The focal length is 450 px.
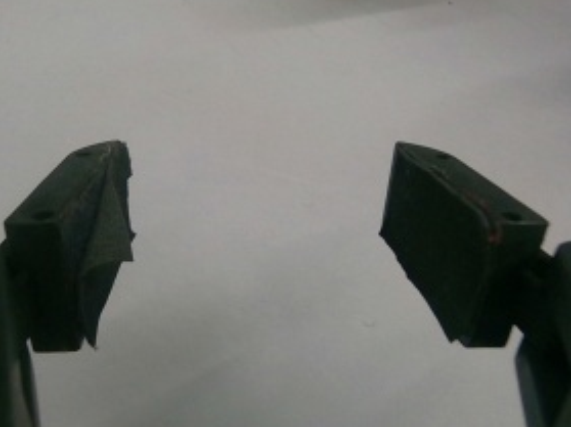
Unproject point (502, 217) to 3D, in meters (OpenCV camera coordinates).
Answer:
(0.037, 0.001, 0.080)

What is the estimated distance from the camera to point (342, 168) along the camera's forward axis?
20.8 centimetres

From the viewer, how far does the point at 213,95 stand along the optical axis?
22.2cm

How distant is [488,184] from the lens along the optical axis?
0.092m

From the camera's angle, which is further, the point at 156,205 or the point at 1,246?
the point at 156,205

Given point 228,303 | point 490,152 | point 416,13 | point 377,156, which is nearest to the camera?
point 228,303

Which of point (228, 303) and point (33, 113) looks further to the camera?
point (33, 113)

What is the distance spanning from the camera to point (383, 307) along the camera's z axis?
0.165 meters

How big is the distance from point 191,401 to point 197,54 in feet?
0.603

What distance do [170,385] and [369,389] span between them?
2.45 inches

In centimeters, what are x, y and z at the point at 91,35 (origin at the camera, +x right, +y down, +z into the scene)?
(-10.7, -9.8, 23.1)

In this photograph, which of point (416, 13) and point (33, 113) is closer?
point (33, 113)

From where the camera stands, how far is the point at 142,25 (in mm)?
248

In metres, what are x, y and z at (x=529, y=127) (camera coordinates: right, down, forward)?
(0.135, -0.048, 0.263)

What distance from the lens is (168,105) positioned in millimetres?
209

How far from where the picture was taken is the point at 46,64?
0.684 ft

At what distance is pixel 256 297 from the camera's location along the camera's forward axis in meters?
0.156

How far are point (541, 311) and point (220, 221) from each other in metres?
0.116

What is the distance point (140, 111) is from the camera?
0.202m

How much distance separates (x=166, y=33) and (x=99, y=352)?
0.619ft

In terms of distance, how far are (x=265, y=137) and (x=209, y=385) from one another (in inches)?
4.59

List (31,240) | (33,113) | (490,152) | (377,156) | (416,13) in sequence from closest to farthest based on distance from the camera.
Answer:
(31,240) < (33,113) < (377,156) < (490,152) < (416,13)

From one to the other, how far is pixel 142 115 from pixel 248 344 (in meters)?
0.118
